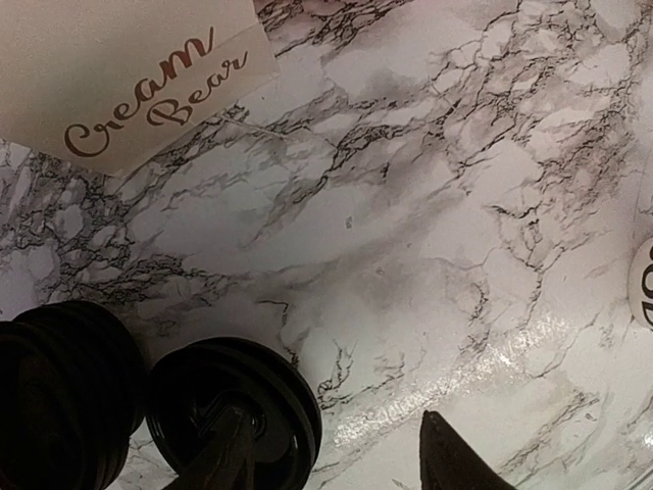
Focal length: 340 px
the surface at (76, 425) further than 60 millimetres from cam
yes
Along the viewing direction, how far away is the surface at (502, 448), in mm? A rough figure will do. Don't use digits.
one hundred sixty-four millimetres
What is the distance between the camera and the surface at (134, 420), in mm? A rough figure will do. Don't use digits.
one hundred forty millimetres
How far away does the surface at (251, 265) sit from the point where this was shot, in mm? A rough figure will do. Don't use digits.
one hundred seventy-two millimetres
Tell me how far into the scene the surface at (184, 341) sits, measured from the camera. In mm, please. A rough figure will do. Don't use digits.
one hundred seventy-five millimetres
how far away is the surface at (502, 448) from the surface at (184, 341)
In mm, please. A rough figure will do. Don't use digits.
one hundred ninety-five millimetres
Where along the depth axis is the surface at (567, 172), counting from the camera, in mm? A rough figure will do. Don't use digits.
one hundred sixty millimetres
